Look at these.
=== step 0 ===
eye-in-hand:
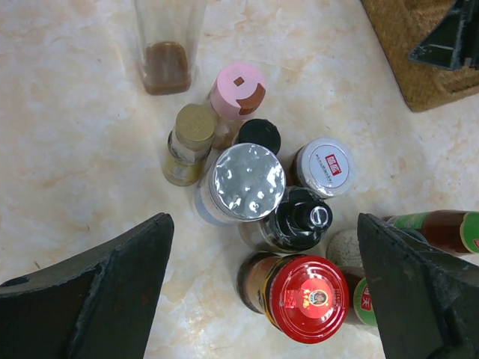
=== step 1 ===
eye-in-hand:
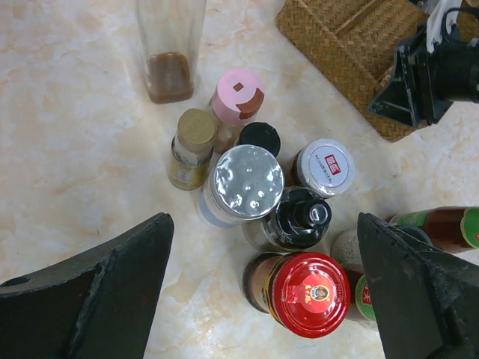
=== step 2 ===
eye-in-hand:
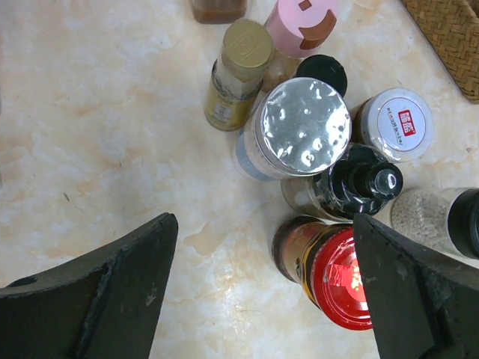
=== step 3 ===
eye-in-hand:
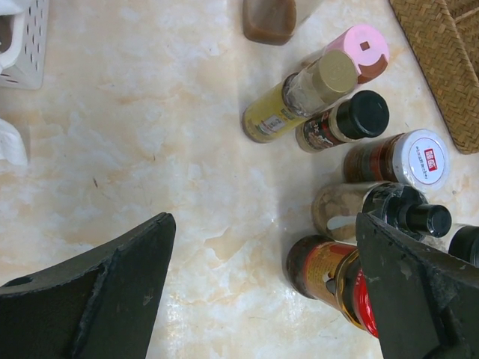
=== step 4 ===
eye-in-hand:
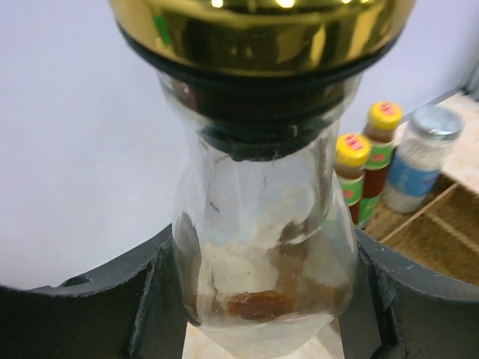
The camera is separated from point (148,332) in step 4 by 84mm.
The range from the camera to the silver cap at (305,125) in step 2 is 186mm.
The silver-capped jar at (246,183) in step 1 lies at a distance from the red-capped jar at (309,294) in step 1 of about 100mm.
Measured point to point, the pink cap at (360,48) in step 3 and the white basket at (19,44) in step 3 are 249mm apart.
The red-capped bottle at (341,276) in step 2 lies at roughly 197mm from the camera.
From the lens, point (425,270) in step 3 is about 82mm away.
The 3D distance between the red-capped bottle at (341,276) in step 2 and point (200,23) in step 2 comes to 279mm.
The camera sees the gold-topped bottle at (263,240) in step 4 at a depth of 79mm.
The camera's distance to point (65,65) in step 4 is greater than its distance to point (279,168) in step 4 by 194mm.
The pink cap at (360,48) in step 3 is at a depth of 263mm.
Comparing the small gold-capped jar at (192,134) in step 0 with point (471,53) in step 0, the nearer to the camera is the small gold-capped jar at (192,134) in step 0.
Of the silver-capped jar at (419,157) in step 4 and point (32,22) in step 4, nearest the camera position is point (32,22) in step 4.
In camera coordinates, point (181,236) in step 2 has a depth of 321mm.
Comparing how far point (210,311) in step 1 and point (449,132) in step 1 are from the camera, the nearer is point (210,311) in step 1.
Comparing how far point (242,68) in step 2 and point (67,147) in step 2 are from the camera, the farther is point (67,147) in step 2.
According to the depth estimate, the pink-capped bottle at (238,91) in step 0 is 296mm from the camera.
